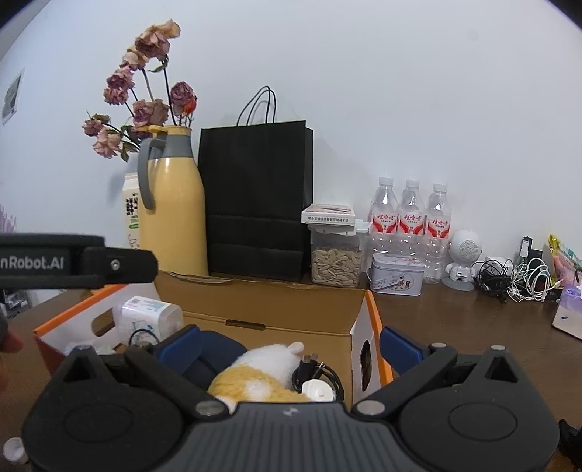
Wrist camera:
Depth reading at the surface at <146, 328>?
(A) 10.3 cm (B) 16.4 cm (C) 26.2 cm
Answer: C
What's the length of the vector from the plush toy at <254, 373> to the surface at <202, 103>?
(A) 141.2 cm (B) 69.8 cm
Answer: B
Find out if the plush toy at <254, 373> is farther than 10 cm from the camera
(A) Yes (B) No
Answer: A
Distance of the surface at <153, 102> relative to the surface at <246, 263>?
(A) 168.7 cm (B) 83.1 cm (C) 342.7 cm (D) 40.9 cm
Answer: D
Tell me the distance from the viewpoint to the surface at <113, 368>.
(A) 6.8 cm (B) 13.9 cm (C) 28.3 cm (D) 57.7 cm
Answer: A
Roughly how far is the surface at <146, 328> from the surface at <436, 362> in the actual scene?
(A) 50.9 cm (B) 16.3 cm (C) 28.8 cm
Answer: C
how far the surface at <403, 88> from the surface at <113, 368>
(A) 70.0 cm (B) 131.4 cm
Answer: A
